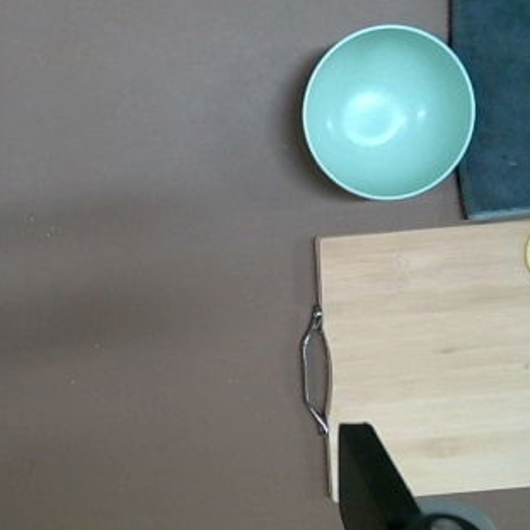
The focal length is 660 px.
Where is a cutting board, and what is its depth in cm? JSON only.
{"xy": [467, 358], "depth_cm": 56.3}
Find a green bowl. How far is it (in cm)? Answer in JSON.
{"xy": [387, 99], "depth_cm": 54.2}
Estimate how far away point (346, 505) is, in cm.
14.2
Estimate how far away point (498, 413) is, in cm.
56.8
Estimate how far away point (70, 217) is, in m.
0.559
